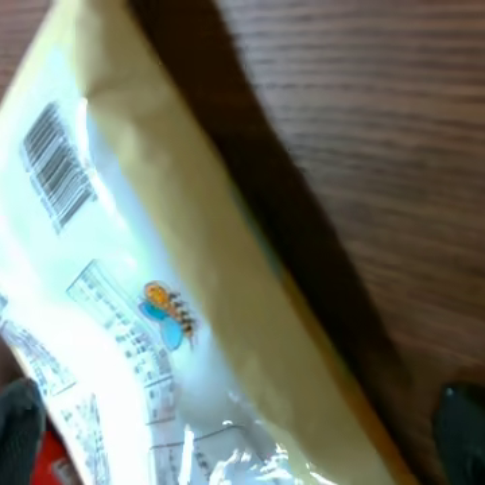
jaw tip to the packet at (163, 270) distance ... 33 mm.
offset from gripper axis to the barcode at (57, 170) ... Left by 42 mm and up by 45 mm.
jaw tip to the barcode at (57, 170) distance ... 66 mm.
